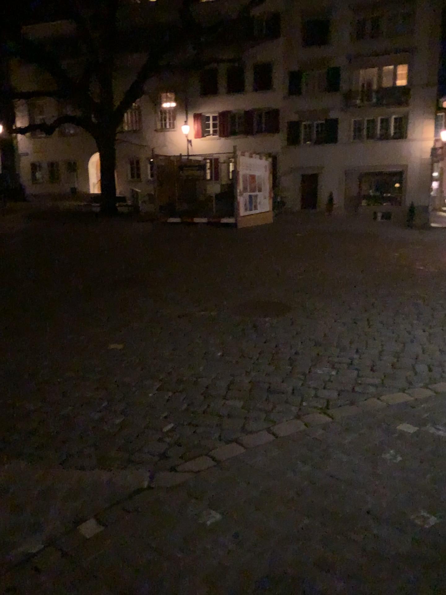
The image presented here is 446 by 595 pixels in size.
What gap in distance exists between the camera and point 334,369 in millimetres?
3799

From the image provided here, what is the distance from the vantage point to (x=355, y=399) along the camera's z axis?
3258 mm

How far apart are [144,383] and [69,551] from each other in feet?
5.62

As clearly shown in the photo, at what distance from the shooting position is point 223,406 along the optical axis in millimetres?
3262

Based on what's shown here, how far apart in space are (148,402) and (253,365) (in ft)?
3.22

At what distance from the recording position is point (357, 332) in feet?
15.3

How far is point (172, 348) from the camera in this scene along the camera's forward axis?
437 cm

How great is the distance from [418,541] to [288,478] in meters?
0.65

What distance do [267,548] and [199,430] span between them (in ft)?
3.56

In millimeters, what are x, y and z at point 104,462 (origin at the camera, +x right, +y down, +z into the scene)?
(-630, 919, 2627)

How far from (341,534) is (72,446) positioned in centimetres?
156

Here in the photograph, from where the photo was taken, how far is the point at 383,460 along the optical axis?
2521mm

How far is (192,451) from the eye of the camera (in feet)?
8.93

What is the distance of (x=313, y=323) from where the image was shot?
16.4 ft

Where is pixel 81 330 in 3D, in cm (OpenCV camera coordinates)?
(-141, 39, 491)

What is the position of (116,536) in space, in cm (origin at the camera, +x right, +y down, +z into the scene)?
(-44, 102, 204)

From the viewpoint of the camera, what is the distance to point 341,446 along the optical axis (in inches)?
106

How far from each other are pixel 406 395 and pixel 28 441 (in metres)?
2.40
